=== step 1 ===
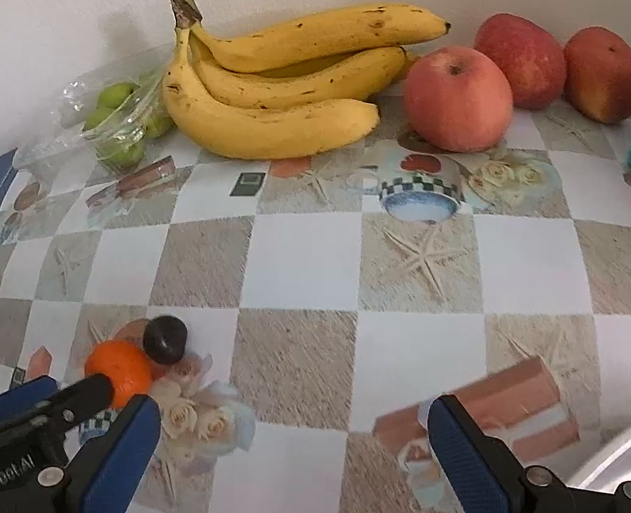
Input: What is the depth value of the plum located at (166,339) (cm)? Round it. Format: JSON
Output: {"answer_cm": 19}
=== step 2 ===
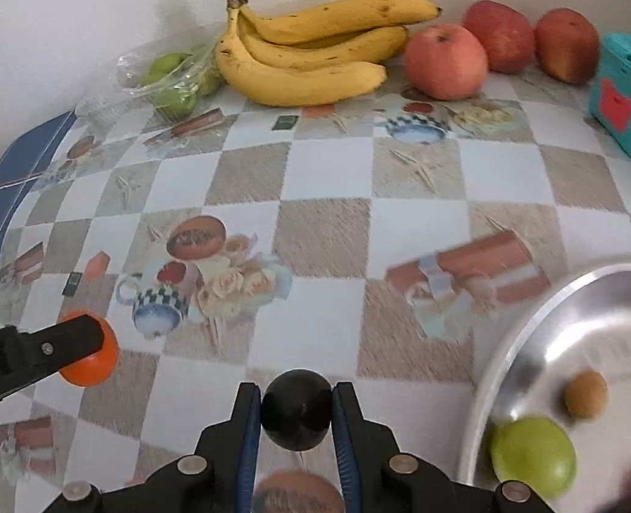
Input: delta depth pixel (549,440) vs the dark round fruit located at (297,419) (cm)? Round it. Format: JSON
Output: {"answer_cm": 2}
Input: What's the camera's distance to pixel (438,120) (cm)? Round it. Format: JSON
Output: {"answer_cm": 29}
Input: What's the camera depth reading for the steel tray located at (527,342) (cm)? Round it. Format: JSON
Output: {"answer_cm": 16}
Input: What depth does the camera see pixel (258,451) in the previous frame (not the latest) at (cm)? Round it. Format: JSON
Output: {"answer_cm": 17}
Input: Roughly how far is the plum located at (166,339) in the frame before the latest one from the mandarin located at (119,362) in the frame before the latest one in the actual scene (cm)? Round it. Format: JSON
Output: {"answer_cm": 3}
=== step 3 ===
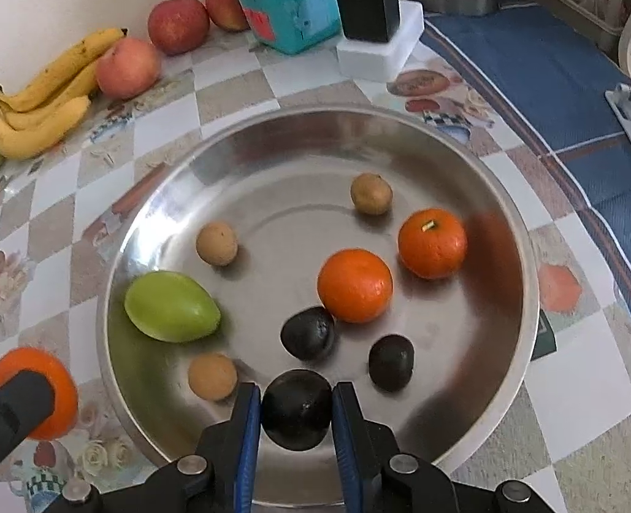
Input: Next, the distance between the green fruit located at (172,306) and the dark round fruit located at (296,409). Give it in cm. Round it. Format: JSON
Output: {"answer_cm": 11}
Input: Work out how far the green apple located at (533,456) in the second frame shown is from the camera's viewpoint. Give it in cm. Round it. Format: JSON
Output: {"answer_cm": 13}
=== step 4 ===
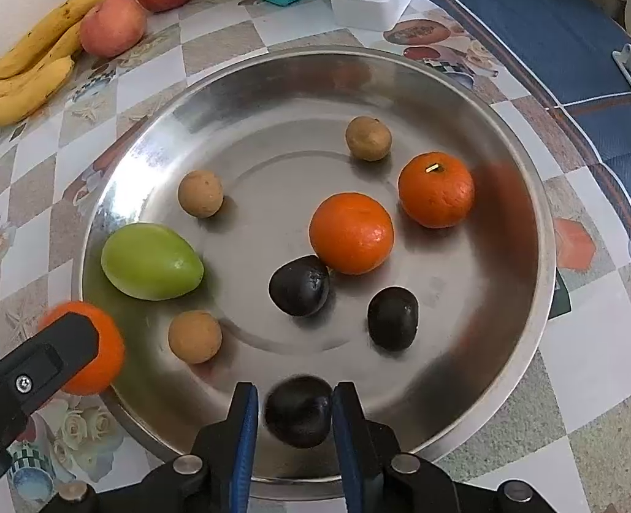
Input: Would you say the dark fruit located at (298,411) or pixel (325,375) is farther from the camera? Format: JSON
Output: {"answer": "pixel (325,375)"}
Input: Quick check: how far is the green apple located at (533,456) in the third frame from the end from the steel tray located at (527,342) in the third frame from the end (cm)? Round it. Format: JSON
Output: {"answer_cm": 6}
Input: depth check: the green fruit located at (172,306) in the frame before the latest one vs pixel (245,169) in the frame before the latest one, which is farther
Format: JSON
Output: {"answer": "pixel (245,169) in the frame before the latest one"}
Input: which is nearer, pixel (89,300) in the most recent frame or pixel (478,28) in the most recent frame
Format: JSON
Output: {"answer": "pixel (89,300) in the most recent frame"}
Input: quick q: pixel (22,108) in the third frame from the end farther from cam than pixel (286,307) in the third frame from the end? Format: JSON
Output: {"answer": true}
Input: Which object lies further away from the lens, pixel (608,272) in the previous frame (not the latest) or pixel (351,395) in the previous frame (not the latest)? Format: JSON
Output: {"answer": "pixel (608,272) in the previous frame (not the latest)"}
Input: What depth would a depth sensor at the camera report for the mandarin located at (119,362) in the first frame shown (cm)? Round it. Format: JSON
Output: {"answer_cm": 18}
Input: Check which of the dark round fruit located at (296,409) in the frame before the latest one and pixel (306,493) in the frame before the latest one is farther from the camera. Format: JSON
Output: {"answer": "pixel (306,493) in the frame before the latest one"}
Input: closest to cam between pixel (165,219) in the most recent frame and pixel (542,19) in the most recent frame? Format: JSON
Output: {"answer": "pixel (165,219) in the most recent frame"}
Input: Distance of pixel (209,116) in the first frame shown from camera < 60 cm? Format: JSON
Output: {"answer": true}
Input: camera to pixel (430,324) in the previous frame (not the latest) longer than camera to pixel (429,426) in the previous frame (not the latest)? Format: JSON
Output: {"answer": true}
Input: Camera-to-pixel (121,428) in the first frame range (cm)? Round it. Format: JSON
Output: {"answer_cm": 8}
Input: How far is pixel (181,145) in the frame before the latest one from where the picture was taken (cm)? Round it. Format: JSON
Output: {"answer_cm": 29}
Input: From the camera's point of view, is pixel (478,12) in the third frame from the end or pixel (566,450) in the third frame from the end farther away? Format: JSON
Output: {"answer": "pixel (478,12) in the third frame from the end"}
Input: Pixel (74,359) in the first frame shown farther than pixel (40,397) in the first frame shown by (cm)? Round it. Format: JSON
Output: {"answer_cm": 5}
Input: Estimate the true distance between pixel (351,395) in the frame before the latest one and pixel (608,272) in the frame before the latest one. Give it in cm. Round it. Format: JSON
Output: {"answer_cm": 18}
